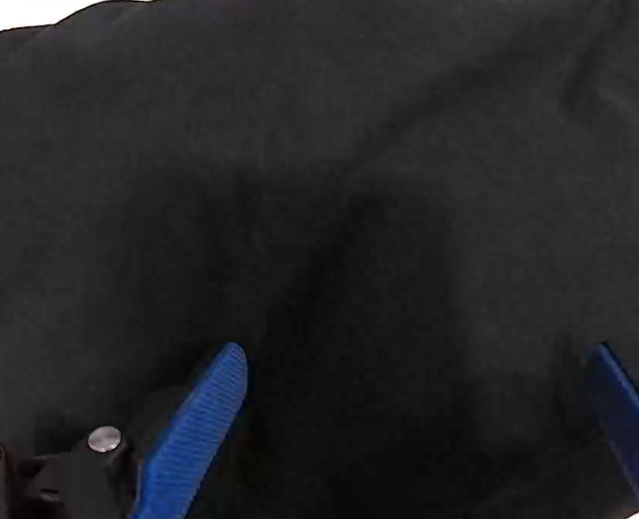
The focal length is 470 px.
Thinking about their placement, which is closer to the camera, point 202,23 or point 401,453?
point 401,453

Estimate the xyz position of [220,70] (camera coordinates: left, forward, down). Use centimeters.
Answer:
(3.2, 13.2, -5.6)

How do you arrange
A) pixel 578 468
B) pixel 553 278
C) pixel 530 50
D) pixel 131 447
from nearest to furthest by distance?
pixel 131 447
pixel 578 468
pixel 553 278
pixel 530 50

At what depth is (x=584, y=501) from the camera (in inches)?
3.80

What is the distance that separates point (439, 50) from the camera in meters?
0.14

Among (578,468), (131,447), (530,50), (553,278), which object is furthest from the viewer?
(530,50)

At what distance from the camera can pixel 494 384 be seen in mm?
114

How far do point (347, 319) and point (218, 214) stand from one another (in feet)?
0.15

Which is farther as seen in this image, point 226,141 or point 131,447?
point 226,141

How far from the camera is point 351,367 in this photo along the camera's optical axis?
0.386 feet

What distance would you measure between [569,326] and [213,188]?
10.7 centimetres

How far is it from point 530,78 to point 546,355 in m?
0.10

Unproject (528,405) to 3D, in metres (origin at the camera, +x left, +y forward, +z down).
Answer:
(-0.054, 0.112, 0.040)

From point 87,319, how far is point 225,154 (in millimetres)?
59

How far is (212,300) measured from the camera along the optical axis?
0.402 feet

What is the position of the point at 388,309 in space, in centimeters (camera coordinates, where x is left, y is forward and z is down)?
(-1.8, 12.1, 1.3)

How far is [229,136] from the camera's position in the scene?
0.13 meters

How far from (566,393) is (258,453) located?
0.08 meters

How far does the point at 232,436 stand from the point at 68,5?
20.7 centimetres

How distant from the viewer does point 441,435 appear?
0.363ft

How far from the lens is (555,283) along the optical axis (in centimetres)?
12.2

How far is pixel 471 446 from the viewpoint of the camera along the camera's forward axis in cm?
10.9
